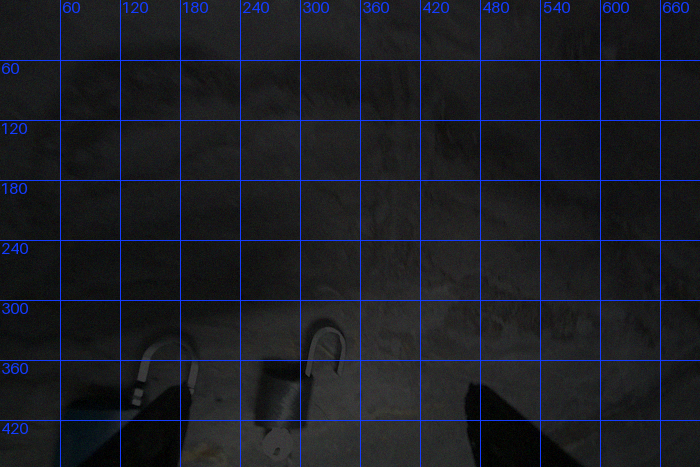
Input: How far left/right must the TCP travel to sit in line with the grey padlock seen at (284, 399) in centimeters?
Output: 2.6 centimeters to the left
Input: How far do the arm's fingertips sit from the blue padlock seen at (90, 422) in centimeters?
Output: 13.7 centimeters
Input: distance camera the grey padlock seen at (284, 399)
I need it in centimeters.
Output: 18.1 centimeters
